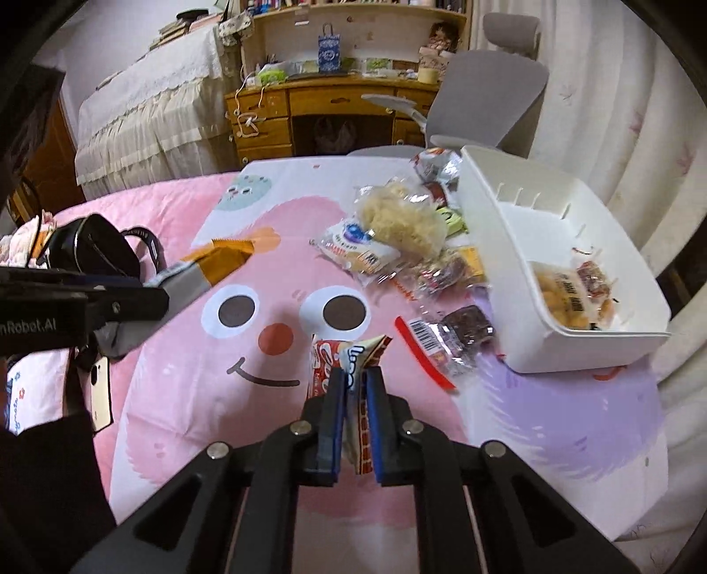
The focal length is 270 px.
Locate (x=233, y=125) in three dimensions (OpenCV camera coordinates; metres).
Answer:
(-0.627, -0.925, 1.074)

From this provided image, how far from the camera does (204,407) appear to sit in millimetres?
203

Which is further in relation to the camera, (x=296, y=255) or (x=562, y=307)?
(x=296, y=255)

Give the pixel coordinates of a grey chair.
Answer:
[486,84]

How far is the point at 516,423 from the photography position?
0.192 meters

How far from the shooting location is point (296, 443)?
0.068m

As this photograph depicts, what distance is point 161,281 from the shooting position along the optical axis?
0.129m

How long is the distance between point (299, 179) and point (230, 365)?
0.337 m

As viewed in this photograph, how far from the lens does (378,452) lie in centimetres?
6.7

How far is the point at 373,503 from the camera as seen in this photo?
162 mm

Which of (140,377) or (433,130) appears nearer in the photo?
(140,377)

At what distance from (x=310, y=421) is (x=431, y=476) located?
41 millimetres

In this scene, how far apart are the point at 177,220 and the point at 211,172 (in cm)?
86.2

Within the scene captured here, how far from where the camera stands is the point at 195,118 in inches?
37.15

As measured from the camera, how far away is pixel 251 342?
0.243 m

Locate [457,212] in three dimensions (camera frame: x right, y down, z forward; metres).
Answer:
(0.147, -0.133, 0.355)

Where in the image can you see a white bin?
[636,274]

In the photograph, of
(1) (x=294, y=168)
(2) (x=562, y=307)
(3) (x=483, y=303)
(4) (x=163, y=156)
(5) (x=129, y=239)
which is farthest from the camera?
(4) (x=163, y=156)

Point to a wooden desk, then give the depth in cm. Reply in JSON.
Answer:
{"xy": [309, 111], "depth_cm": 103.0}

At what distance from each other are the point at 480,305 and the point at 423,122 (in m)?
1.012
